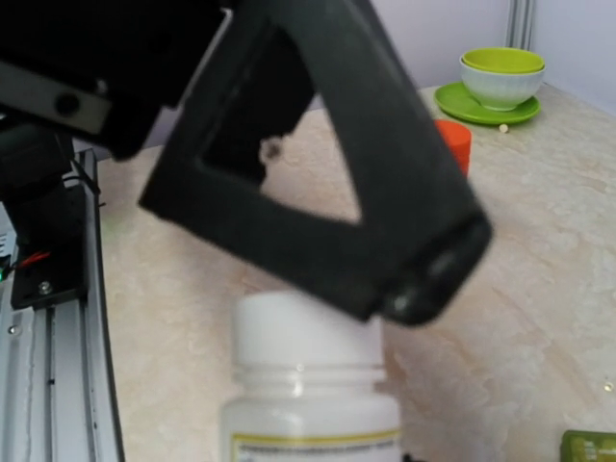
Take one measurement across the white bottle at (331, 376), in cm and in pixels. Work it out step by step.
Physical span ≈ 2.5 cm
Endpoints: (237, 376), (384, 376)
Span in the image = 384 - 237 = 147 px
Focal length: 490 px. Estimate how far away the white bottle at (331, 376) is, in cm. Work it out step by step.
Depth = focal length · physical span / span in the image = 490 · 2.5 / 147 = 8.3 cm
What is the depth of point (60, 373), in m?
0.33
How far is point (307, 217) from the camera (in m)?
0.07
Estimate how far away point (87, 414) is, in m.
0.31
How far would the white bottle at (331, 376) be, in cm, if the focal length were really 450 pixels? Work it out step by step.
Depth = focal length · physical span / span in the image = 450 · 2.5 / 147 = 7.7 cm
